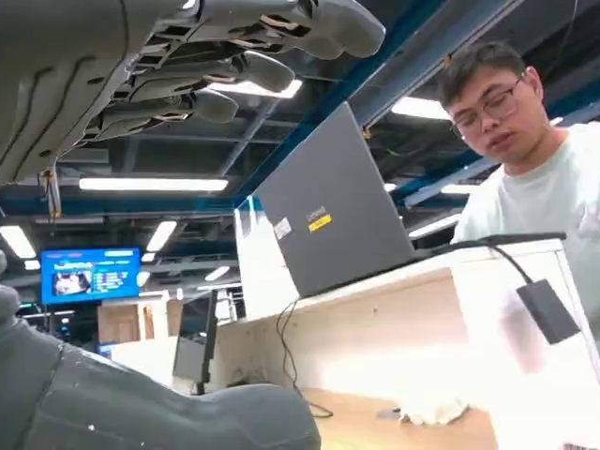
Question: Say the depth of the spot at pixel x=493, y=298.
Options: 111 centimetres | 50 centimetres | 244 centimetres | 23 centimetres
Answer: 50 centimetres

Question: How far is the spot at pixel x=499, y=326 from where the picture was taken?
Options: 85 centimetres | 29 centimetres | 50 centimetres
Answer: 50 centimetres

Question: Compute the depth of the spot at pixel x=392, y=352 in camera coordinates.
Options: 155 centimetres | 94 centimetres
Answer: 94 centimetres

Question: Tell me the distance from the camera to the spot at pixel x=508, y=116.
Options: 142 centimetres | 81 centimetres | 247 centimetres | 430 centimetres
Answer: 81 centimetres

